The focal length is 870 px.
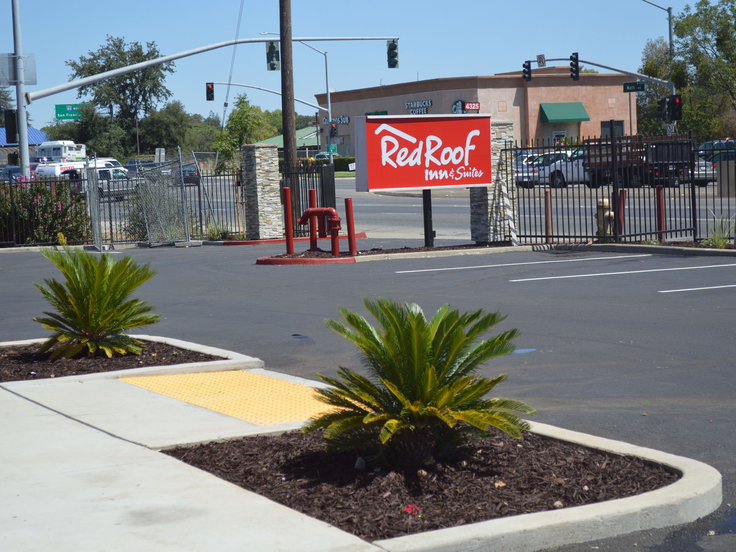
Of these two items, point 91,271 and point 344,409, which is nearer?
point 344,409

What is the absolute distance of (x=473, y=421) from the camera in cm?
449

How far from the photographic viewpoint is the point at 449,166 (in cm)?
1827

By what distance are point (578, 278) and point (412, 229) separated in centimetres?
1346

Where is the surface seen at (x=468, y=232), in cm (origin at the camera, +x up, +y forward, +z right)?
(123, 2486, 285)

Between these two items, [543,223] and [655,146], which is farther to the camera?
[543,223]

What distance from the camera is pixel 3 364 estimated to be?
26.0 feet

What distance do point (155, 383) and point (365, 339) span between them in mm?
3083

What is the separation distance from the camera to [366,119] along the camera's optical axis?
17.0 metres

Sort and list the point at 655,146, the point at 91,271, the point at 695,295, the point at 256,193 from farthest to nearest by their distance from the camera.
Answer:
the point at 256,193 > the point at 655,146 > the point at 695,295 > the point at 91,271

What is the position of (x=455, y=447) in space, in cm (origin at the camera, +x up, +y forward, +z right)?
(-93, 477, 48)

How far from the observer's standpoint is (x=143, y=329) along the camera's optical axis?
10.1m

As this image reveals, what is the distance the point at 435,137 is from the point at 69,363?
11800 mm

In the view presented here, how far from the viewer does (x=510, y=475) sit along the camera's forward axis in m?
4.60

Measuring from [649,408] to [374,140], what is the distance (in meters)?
12.0

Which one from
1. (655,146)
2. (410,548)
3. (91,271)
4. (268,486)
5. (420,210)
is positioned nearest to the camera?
(410,548)

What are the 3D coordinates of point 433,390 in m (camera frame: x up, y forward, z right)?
(-0.60, 4.57, 0.34)

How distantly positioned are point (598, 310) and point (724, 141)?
4677cm

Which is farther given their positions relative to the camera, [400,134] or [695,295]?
[400,134]

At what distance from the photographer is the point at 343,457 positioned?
495 cm

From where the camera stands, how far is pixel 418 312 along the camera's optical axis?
4651mm

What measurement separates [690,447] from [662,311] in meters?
5.12

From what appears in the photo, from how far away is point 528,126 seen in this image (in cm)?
6944
